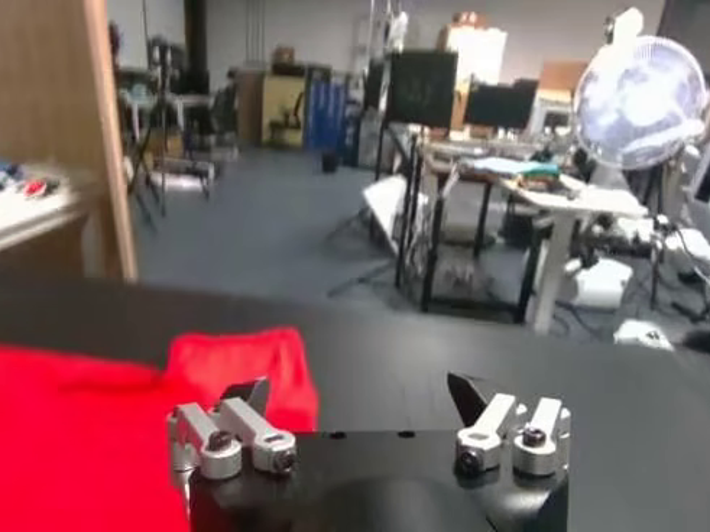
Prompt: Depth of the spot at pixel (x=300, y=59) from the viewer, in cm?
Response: 712.9

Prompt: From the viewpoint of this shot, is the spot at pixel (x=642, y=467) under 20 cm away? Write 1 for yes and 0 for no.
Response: 0

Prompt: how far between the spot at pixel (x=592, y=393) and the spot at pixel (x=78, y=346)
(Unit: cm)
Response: 56.5

